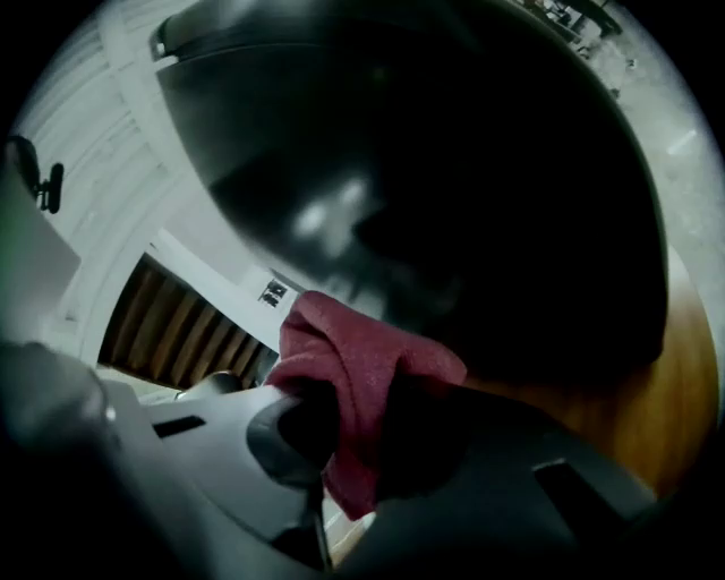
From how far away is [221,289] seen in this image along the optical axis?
3.147ft

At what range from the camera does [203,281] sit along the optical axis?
931 millimetres

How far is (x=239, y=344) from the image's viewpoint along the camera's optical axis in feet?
6.542

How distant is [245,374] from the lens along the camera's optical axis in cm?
217.3

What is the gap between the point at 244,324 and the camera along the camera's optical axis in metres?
0.935

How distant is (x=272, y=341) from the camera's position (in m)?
0.945

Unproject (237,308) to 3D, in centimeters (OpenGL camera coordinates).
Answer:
(-78.8, -14.5, -95.1)

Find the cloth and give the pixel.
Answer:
(363, 363)

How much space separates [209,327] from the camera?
1638mm

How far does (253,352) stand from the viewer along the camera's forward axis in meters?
2.202
